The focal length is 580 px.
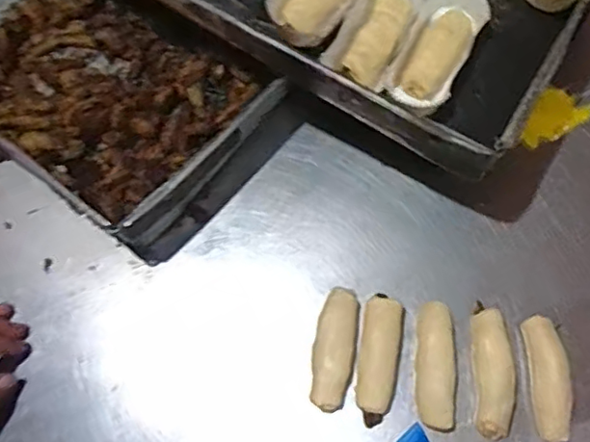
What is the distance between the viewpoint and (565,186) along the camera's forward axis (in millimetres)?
553

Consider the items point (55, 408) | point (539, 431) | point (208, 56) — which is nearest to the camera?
point (539, 431)

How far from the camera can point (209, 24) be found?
54.1 cm

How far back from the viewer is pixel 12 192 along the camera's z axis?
0.628 metres

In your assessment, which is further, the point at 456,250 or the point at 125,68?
the point at 125,68

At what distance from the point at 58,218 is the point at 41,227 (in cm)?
1.9

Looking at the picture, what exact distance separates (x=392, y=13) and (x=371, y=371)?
339 millimetres

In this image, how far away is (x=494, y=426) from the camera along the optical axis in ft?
1.523

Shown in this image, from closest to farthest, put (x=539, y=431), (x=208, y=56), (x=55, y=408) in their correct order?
(x=539, y=431), (x=55, y=408), (x=208, y=56)

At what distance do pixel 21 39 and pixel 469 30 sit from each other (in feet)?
1.600

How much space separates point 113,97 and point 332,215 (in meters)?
0.252

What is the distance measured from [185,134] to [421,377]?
0.329m

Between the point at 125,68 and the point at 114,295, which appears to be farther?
the point at 125,68

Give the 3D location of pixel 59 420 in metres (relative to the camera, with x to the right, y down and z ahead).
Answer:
(-0.202, 0.174, 0.540)

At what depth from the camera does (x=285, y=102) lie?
24.36 inches

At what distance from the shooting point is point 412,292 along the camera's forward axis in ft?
1.771

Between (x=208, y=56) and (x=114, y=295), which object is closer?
(x=114, y=295)

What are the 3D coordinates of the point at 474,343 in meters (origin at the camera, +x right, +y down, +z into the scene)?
(0.157, 0.107, 0.490)

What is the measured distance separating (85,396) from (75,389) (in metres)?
0.011

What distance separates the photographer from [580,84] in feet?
1.944

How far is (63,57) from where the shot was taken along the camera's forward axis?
26.73 inches

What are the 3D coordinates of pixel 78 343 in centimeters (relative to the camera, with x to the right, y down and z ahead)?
(-19.4, 11.2, 56.3)

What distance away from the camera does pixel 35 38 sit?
684 millimetres
